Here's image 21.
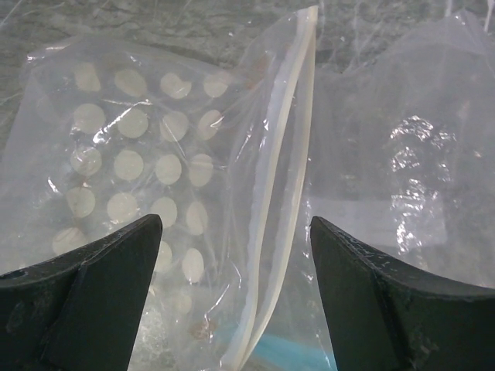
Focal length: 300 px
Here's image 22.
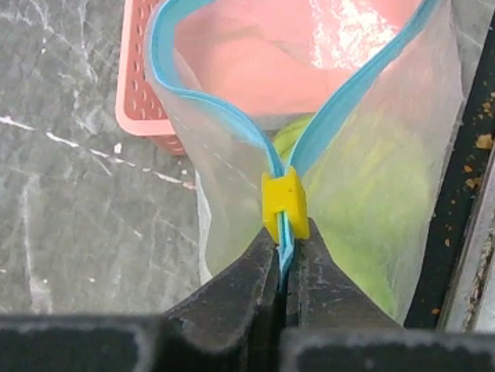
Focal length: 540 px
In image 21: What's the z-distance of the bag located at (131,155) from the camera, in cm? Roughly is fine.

29

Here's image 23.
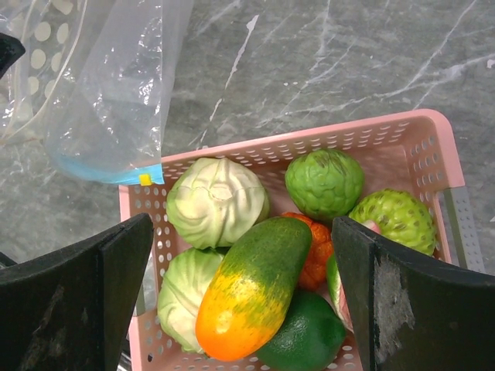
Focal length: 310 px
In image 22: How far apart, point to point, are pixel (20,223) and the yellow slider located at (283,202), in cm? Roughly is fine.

38

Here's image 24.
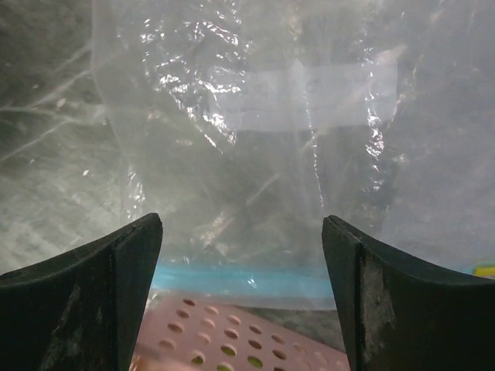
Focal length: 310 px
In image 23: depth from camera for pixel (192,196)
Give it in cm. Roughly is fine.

25

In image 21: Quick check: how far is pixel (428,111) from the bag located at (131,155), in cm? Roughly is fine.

29

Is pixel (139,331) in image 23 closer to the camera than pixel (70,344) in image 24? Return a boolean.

False

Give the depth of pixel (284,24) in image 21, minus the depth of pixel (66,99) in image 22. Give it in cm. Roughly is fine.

-17

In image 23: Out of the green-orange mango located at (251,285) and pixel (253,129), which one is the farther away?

pixel (253,129)

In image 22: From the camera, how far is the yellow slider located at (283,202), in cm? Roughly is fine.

12

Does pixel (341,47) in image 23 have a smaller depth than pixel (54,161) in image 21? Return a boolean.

False

